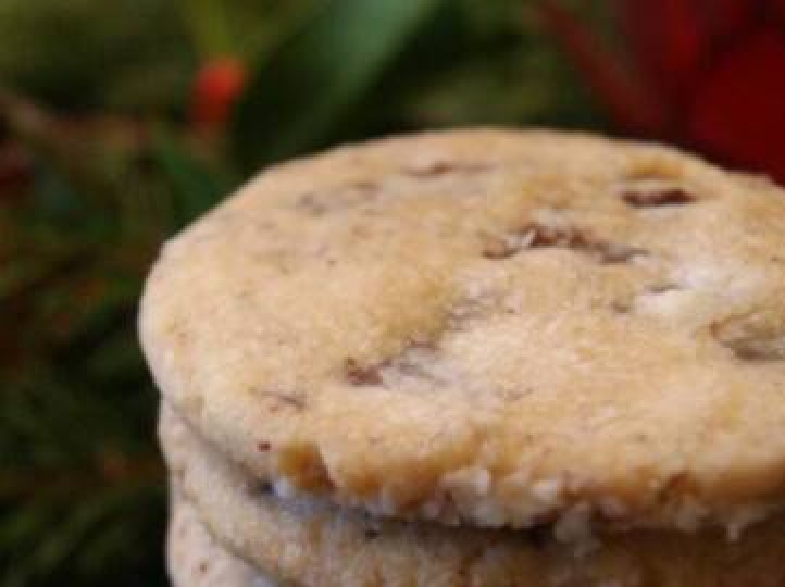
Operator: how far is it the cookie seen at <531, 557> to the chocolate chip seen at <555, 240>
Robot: approx. 0.03 m
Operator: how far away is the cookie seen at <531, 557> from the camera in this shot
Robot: approx. 0.17 m
